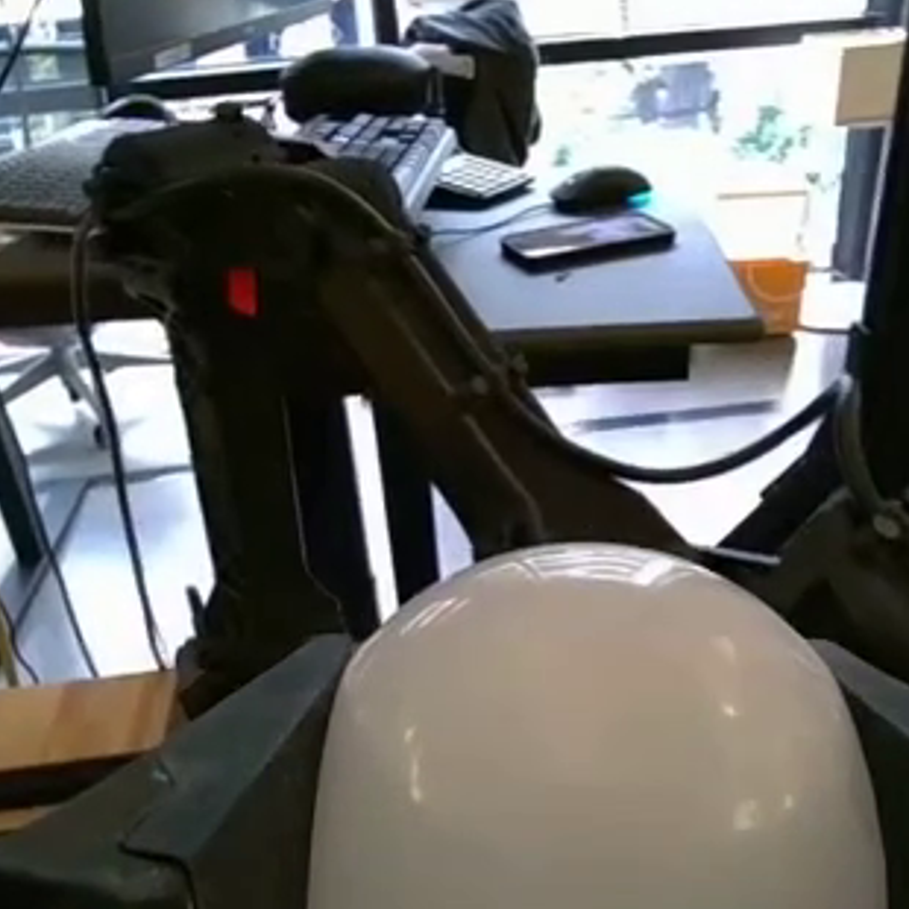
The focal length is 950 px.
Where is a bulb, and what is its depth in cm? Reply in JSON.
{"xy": [599, 863], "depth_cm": 7.6}
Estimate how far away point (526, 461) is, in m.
0.336
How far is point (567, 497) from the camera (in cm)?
33.4
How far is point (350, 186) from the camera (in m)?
0.348
